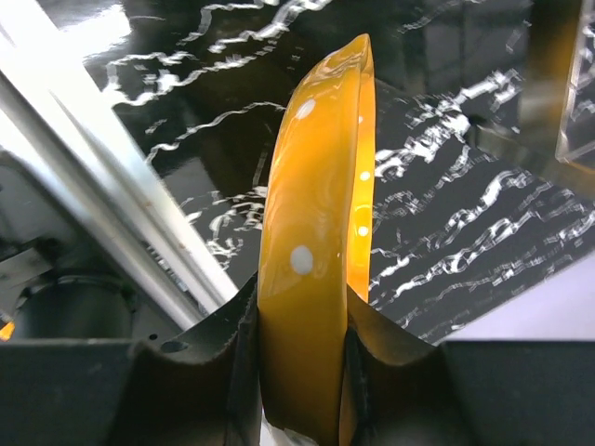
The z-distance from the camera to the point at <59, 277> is 8.4 inches.
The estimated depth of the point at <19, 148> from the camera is 7.4 inches.
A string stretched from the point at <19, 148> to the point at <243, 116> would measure 4.7 inches.
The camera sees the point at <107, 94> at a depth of 7.4 inches.
